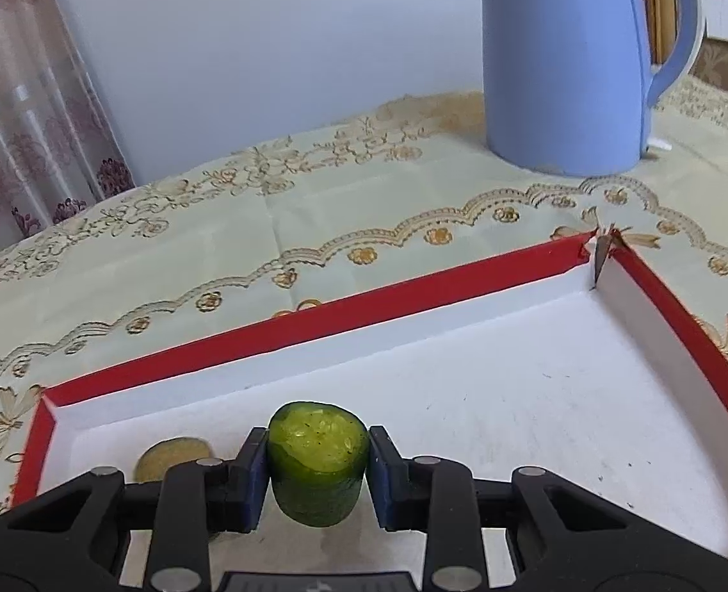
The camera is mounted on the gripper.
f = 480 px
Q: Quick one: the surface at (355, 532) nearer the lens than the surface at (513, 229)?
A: yes
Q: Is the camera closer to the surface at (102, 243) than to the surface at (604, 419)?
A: no
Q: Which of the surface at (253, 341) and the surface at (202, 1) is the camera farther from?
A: surface at (202, 1)
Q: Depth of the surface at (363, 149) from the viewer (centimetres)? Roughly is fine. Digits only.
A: 45
